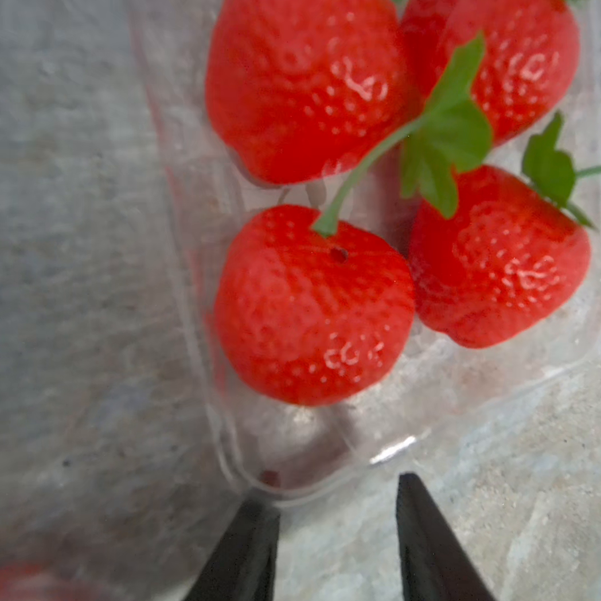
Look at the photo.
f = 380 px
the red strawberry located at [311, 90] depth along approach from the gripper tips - 0.8 cm
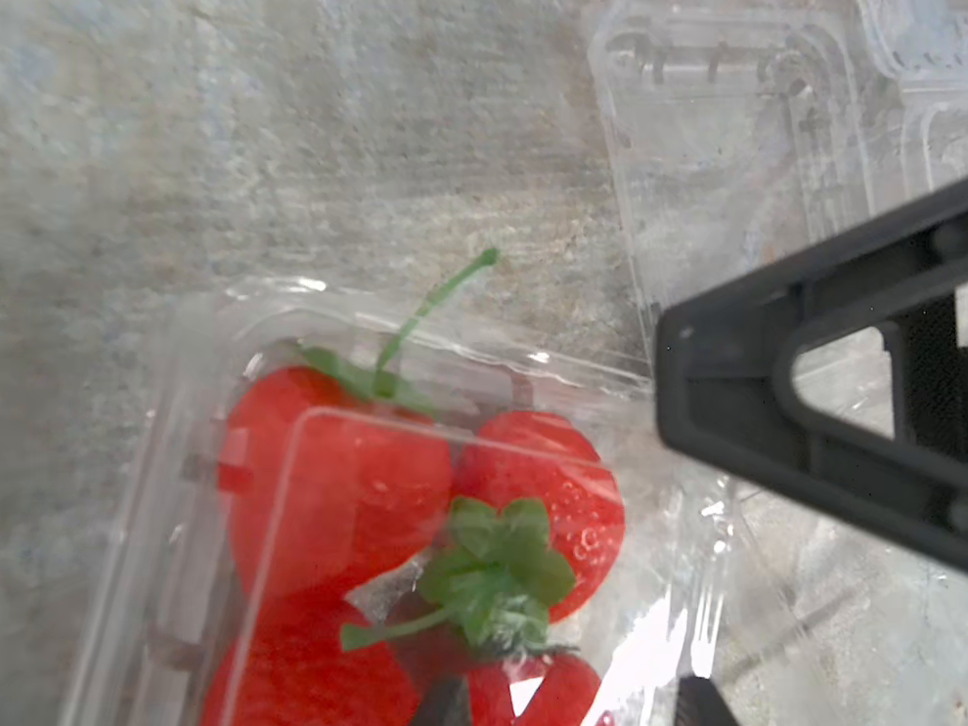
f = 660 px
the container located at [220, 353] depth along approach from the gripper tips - 4.8 cm
